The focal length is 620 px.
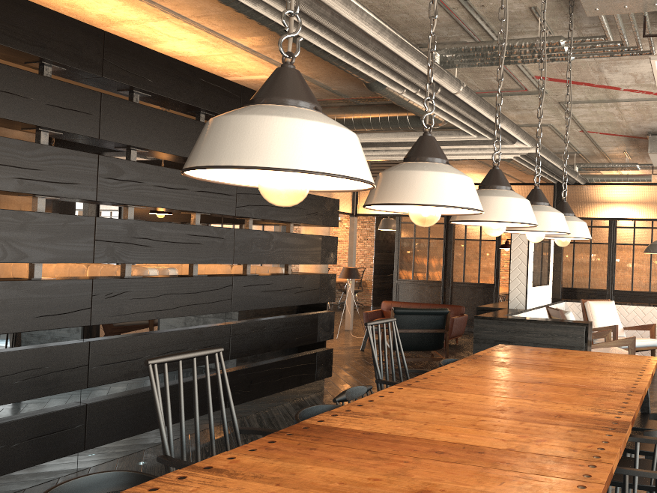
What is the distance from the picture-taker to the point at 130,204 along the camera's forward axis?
462 cm

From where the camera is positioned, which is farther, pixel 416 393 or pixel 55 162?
pixel 55 162

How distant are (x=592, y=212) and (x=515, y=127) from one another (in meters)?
4.26

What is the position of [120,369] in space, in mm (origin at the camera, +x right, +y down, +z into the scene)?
(-1292, 800, 4591)

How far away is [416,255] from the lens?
1236 cm

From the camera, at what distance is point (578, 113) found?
6581mm

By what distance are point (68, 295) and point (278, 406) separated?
233 centimetres

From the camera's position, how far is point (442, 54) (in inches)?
175

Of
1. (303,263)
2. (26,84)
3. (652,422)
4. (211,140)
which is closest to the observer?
(211,140)

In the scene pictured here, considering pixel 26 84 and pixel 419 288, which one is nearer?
pixel 26 84

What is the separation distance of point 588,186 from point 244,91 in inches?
248

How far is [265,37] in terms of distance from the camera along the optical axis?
17.4ft

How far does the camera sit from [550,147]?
28.5ft

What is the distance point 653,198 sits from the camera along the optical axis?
8.96 m

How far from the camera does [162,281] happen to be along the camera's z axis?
191 inches

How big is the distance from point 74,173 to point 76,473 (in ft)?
6.03

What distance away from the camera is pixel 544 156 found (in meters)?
7.25

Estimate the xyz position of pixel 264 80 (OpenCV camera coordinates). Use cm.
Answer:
(-60, -165, 663)

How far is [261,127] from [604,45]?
140 inches

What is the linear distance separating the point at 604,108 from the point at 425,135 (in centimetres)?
523

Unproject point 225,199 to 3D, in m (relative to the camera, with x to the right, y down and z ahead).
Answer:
(-0.76, -0.37, 5.34)

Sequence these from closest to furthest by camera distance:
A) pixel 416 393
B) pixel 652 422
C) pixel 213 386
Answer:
1. pixel 416 393
2. pixel 652 422
3. pixel 213 386

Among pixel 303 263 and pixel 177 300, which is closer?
pixel 177 300
